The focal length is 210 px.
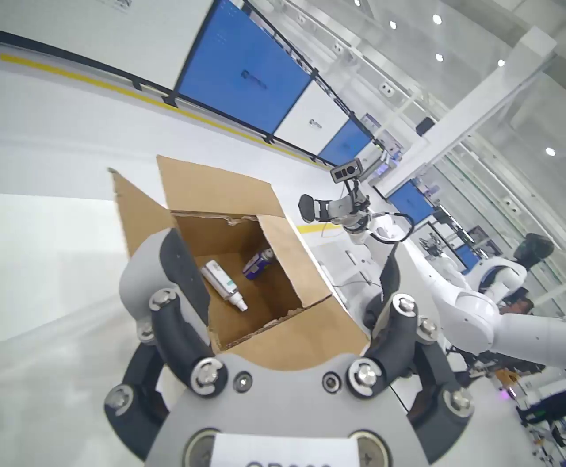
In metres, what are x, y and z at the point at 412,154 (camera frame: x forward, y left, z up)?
(5.158, -3.084, 1.967)

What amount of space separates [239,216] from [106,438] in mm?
402

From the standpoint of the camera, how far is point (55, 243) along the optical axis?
13.54 inches

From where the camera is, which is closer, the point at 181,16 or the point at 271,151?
the point at 181,16

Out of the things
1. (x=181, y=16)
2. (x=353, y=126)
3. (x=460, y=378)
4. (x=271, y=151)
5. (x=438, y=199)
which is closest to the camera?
(x=181, y=16)

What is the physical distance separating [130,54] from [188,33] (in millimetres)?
518

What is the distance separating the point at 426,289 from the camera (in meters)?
0.093

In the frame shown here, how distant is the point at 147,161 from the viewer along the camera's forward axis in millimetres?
1417

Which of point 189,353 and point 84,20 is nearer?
point 189,353

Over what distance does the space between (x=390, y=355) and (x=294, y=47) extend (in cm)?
307.7

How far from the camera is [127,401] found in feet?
0.199

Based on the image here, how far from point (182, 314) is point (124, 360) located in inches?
14.38

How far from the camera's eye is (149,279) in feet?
0.271

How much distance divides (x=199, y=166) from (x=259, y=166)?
7.155ft

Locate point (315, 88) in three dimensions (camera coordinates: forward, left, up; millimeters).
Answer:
(2845, -375, 1999)

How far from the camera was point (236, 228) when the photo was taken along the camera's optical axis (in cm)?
48.6

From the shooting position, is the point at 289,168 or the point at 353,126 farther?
the point at 353,126

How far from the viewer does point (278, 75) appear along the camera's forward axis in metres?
2.450

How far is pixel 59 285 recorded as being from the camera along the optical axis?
31.6cm

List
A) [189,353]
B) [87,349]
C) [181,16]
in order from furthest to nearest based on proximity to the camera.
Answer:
[181,16]
[87,349]
[189,353]

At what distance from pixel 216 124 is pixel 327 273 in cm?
210.1

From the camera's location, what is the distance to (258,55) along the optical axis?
214.5cm

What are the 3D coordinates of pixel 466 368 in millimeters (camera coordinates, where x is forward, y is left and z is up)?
(2021, -1834, -1391)
